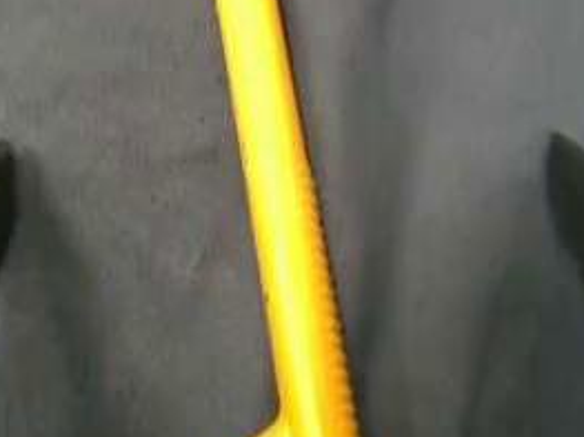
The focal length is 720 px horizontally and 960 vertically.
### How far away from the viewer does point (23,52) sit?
13.4 centimeters.

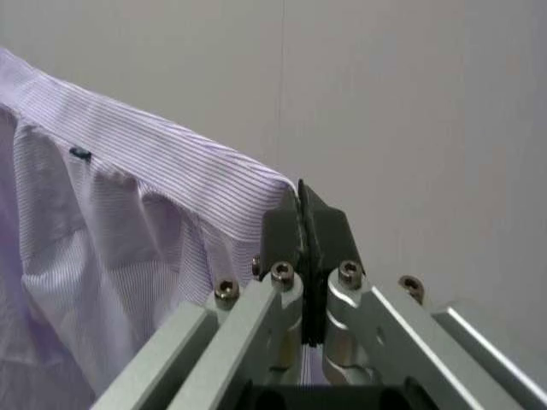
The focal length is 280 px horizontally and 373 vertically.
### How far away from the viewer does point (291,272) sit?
9.3 centimeters.

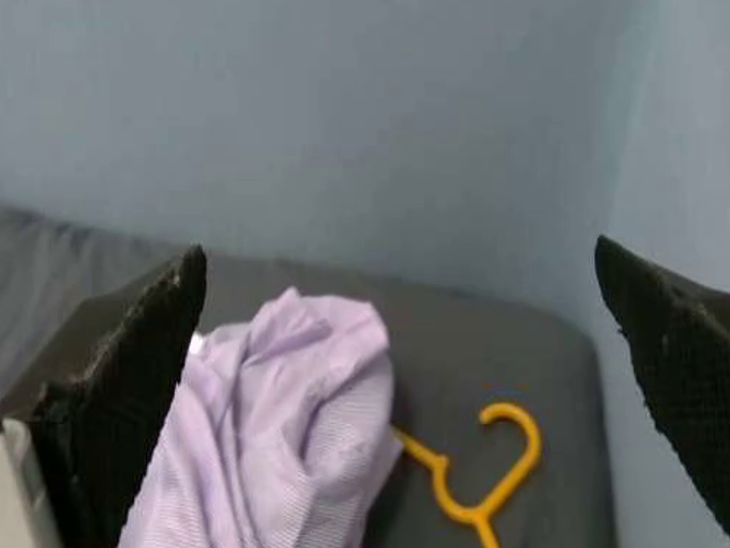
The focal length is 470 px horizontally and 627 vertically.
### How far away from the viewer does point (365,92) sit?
57.5 centimeters.

